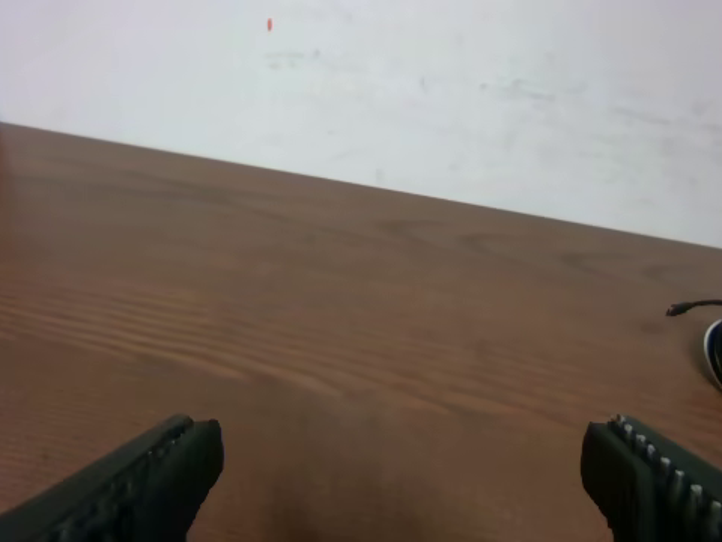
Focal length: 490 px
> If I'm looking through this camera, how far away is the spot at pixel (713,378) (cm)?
Around 37.1cm
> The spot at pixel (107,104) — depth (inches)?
Around 24.8in
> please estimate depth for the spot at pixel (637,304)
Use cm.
Around 45.2cm
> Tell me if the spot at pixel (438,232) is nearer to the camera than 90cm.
Yes
